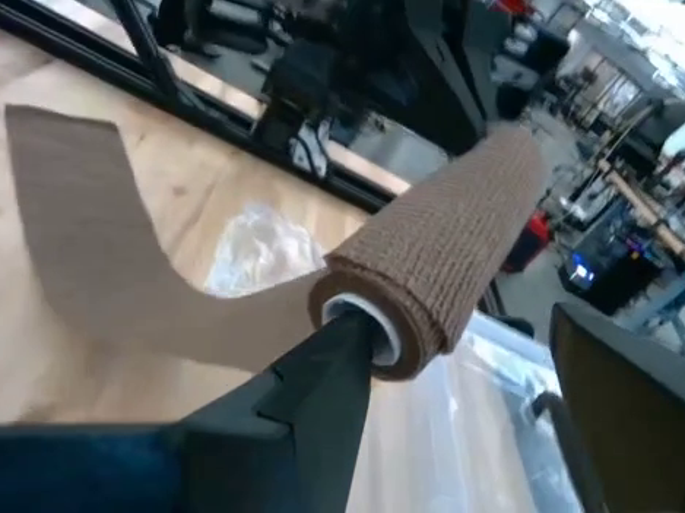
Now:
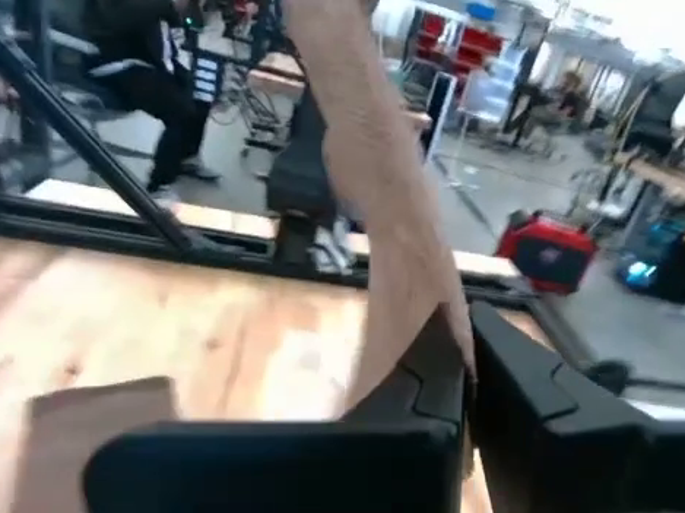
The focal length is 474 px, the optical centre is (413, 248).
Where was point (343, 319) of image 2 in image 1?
[306, 211]
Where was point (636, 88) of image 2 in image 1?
[641, 103]
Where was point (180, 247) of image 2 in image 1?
[169, 96]
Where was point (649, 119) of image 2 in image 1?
[642, 137]
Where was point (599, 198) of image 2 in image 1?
[571, 196]
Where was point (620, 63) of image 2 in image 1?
[637, 76]
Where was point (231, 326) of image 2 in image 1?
[200, 181]
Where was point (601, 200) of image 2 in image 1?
[571, 199]
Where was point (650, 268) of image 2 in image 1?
[594, 273]
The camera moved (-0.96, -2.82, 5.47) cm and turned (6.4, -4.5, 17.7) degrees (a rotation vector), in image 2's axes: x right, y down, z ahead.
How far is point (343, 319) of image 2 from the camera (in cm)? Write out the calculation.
Match in image 1: (306, 211)
Lens distortion: small
Corrected for the turn = (306, 211) rotated by (-6.4, 4.5, -17.7) degrees = (346, 292)
Disparity in y = 292 - 319 = -27 px
Pixels from centre = 292 - 248 = 44 px
Depth = (focal length × move down - pixels from centre × move ahead) / disparity = (474 × (-2.82) - 44 × 5.47) / (-27) = (-1336.68 - 240.68) / (-27) = -1577.36 / (-27) = 58.4 cm
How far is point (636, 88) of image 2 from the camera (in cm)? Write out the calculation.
Match in image 1: (641, 103)
Lens distortion: small
Corrected for the turn = (641, 103) rotated by (-6.4, 4.5, -17.7) degrees = (631, 87)
Disparity in x = 631 - 636 = -5 px, too small to triangulate
Depth ≈ 377.3 cm
